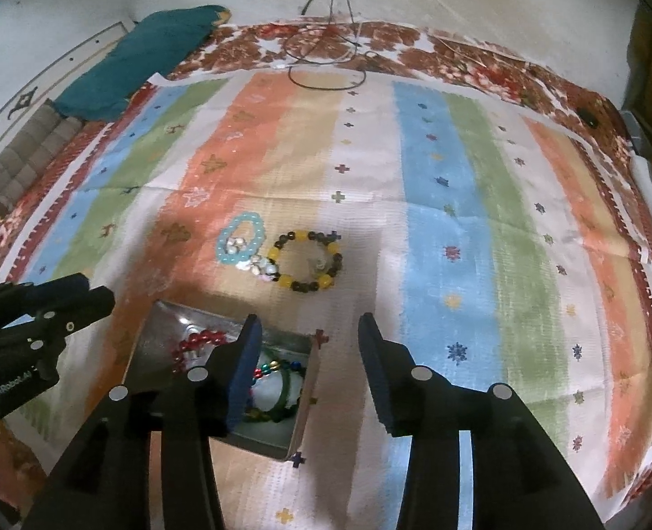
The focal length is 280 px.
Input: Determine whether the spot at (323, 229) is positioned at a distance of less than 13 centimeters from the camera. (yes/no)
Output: No.
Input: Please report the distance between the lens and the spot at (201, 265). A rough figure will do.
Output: 28 centimeters.
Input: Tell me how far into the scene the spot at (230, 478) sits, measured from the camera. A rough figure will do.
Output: 18 centimeters.
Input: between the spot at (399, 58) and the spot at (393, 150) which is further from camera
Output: The spot at (399, 58).
